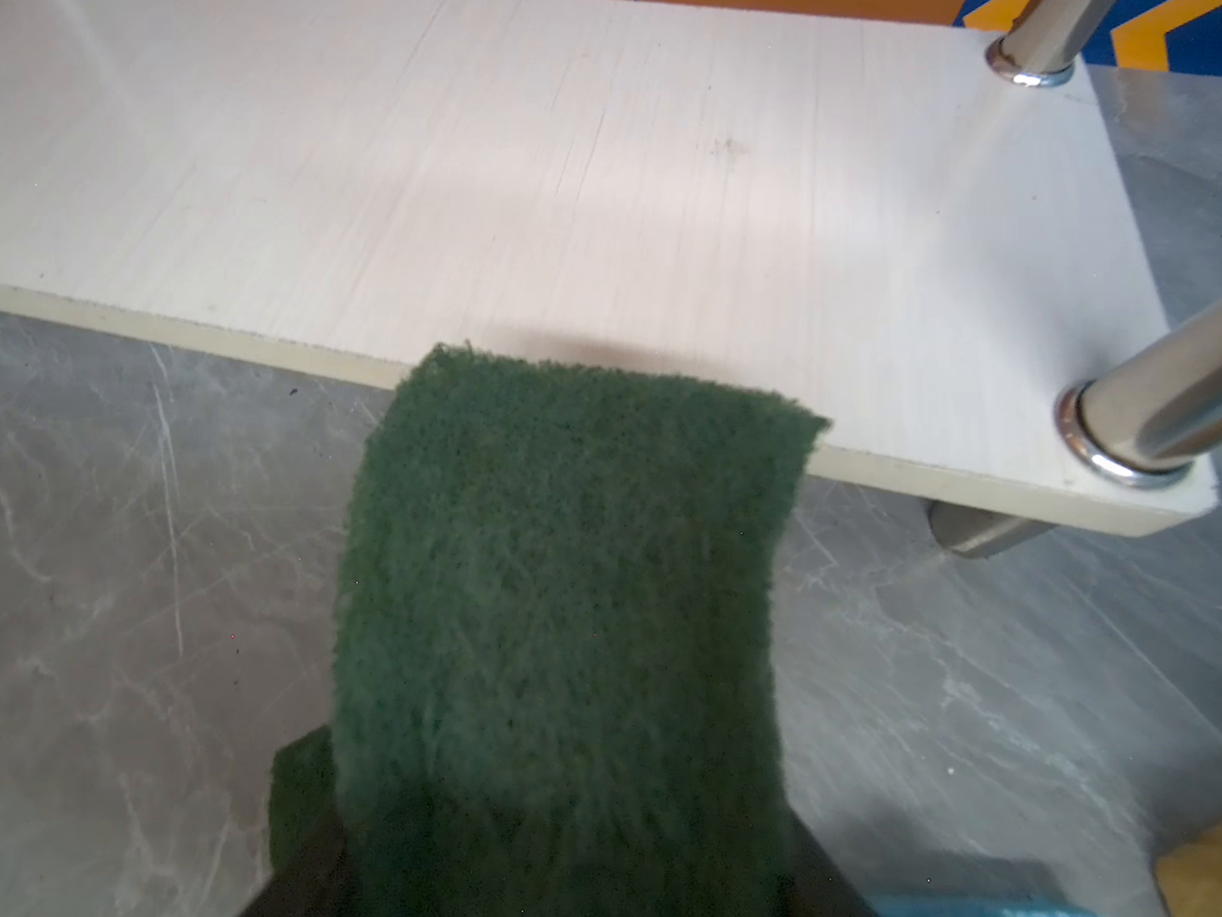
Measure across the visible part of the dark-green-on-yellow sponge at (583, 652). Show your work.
Actual size ≈ 6.1 cm
Endpoints: (338, 634), (769, 667)
Size in pixels = √((769 - 338)² + (667 - 634)²) = 432 px
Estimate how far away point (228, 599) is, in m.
0.197
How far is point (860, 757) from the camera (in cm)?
16.7
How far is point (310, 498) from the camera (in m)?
0.213
